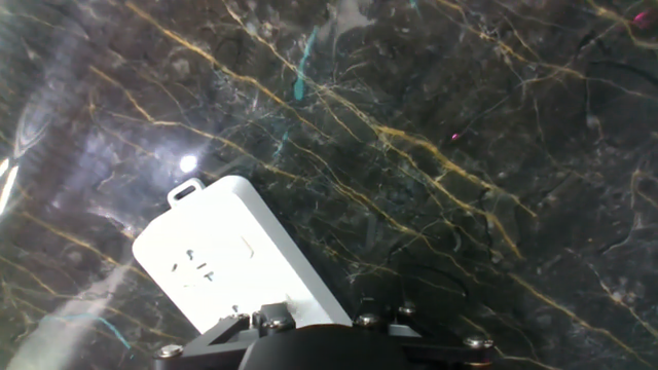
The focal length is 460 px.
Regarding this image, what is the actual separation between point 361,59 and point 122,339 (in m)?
0.249

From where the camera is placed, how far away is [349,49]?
0.778 feet

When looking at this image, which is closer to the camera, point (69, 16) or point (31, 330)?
point (69, 16)

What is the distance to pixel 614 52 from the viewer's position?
0.227 metres

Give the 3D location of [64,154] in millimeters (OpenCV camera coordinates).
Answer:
(-156, -15, 272)

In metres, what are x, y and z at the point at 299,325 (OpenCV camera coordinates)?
(-0.019, 0.083, 0.267)

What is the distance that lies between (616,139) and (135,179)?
26.6 centimetres

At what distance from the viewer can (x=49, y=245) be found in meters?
0.297

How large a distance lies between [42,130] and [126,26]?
8.3cm

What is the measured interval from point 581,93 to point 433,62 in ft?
0.249

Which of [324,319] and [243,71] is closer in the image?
[243,71]

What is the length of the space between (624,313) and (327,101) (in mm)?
219

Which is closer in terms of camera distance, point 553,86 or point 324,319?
point 553,86

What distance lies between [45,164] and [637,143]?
33.0 centimetres

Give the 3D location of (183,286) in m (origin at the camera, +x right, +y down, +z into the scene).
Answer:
(-0.084, 0.060, 0.263)

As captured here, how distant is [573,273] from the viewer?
10.76 inches

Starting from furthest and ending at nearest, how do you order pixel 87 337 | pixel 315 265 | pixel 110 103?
1. pixel 87 337
2. pixel 315 265
3. pixel 110 103

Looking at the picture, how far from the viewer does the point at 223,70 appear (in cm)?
24.6

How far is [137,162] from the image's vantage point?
271 mm

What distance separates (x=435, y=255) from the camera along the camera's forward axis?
0.277 meters

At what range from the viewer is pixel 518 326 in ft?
0.951

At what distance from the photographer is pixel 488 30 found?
22.8 centimetres

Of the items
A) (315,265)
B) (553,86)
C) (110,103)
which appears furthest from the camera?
(315,265)
